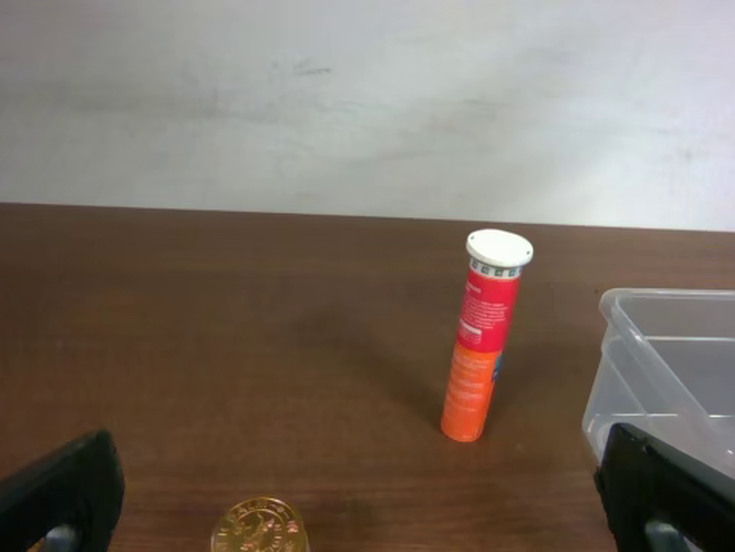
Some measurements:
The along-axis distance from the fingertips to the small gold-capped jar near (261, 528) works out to 6.8 centimeters.
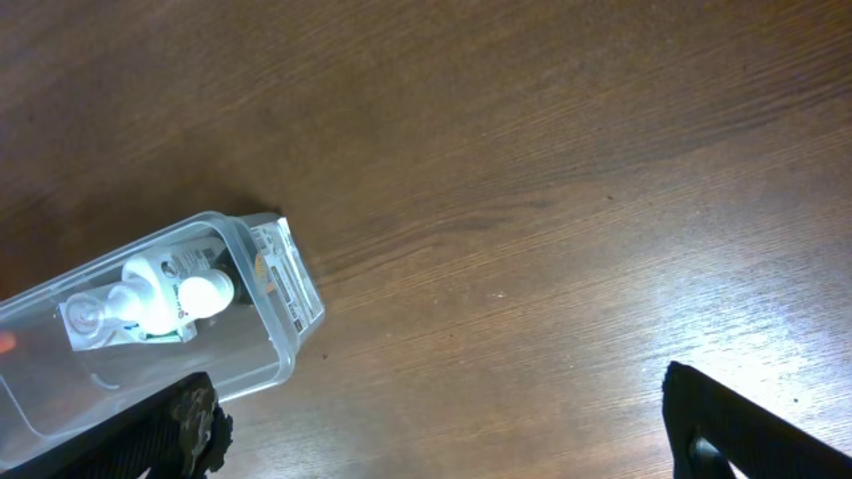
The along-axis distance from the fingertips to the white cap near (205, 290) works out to 17.2 centimeters.
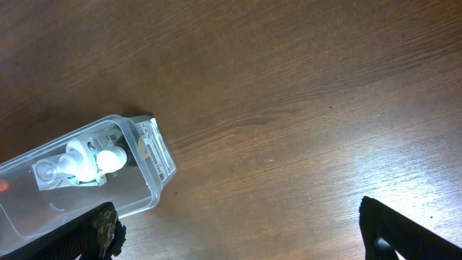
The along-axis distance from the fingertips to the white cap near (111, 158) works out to 17.2 centimeters.
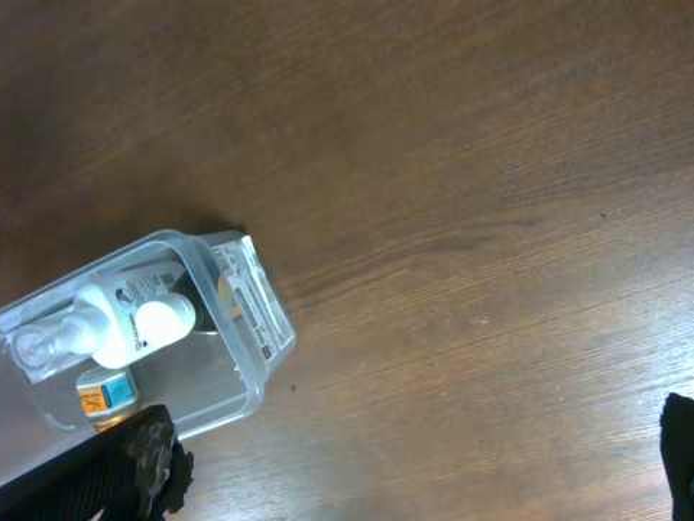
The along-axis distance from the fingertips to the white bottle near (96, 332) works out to 18.0 centimeters.
